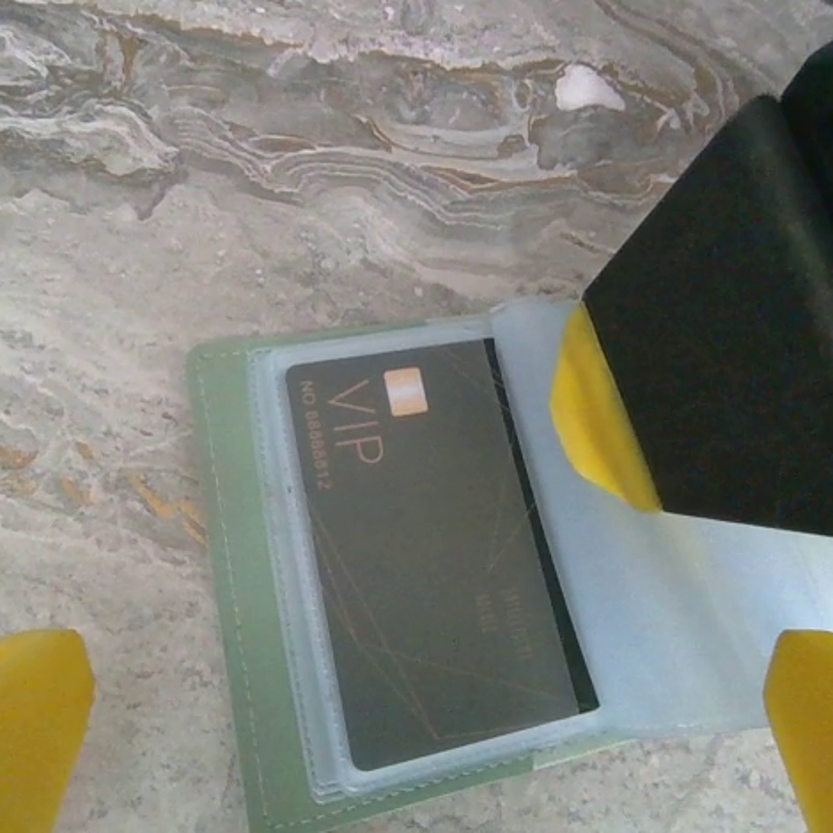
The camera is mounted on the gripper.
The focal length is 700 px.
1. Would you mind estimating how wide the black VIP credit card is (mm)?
Looks like 49 millimetres.
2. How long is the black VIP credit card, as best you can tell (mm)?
I'd say 85 millimetres.
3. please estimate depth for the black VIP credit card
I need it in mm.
144 millimetres or so.
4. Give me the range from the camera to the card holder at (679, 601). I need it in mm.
155 millimetres from the camera.
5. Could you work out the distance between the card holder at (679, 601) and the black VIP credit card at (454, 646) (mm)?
Approximately 52 millimetres.
